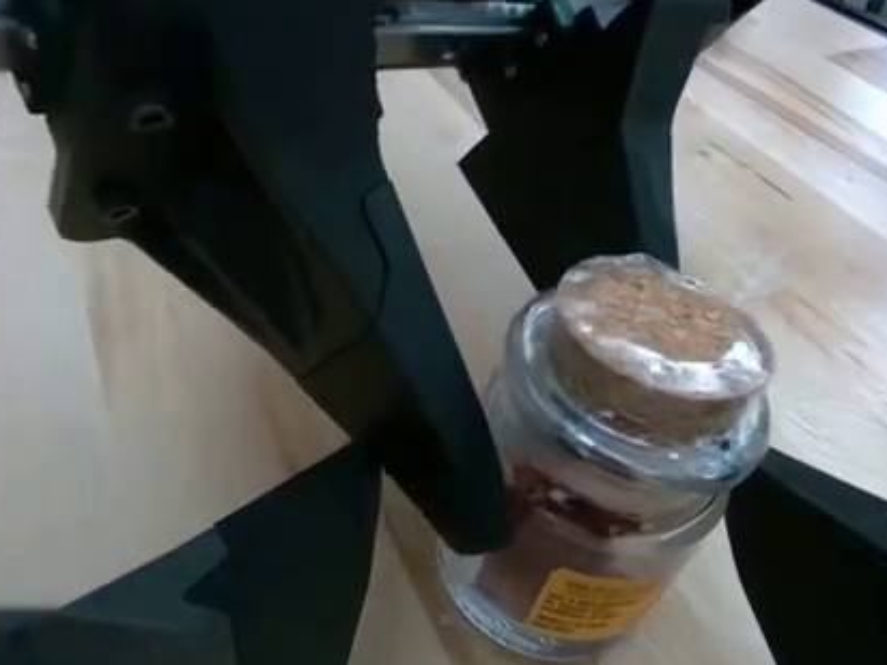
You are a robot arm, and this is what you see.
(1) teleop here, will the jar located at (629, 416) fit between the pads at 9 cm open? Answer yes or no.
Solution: Yes.
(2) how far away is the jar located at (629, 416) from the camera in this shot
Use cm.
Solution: 8.7 cm.
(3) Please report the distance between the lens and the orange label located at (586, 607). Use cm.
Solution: 10.7 cm.
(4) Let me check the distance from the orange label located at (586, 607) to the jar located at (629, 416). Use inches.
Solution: 1.4 in.
